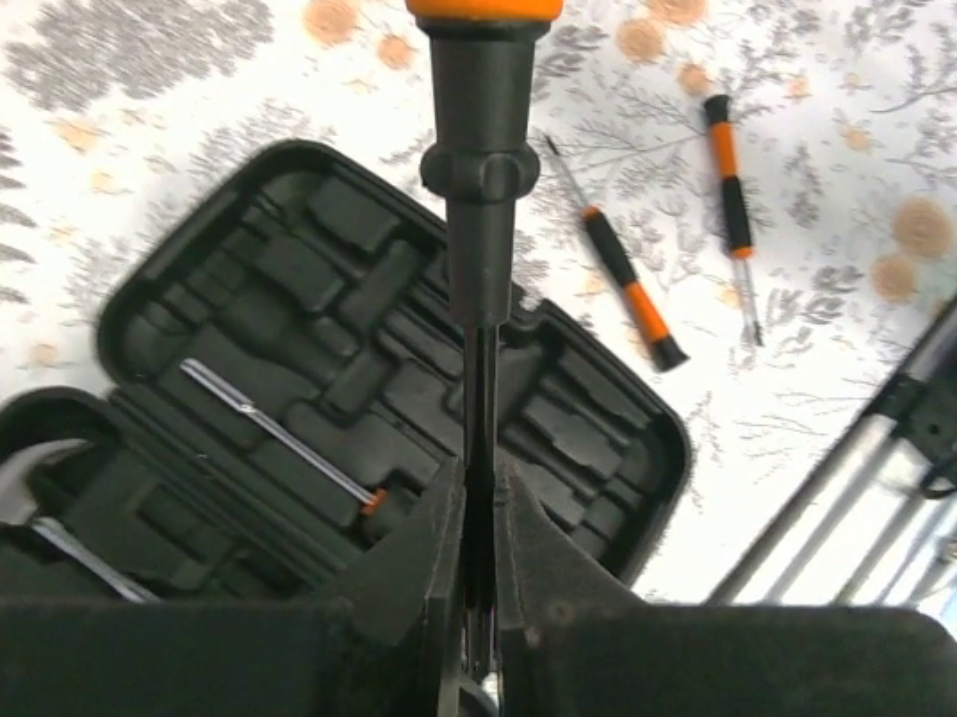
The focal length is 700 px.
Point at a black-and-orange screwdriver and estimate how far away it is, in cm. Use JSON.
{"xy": [667, 355], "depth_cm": 35.5}
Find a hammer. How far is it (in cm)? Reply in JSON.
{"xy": [2, 502], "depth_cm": 27.5}
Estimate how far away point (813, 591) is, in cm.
35.3
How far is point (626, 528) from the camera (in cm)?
33.0
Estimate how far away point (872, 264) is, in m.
0.399
